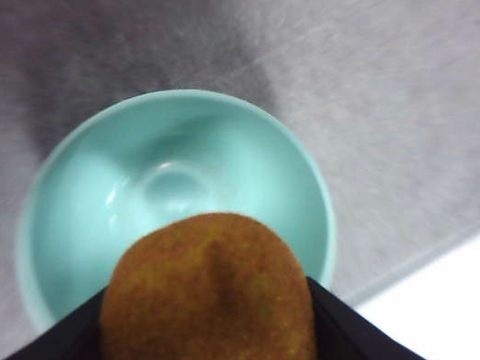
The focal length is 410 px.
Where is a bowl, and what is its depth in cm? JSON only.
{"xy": [166, 156], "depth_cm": 19.9}
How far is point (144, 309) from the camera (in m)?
0.087
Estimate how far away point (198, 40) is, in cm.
20.2
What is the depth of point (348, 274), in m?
0.238
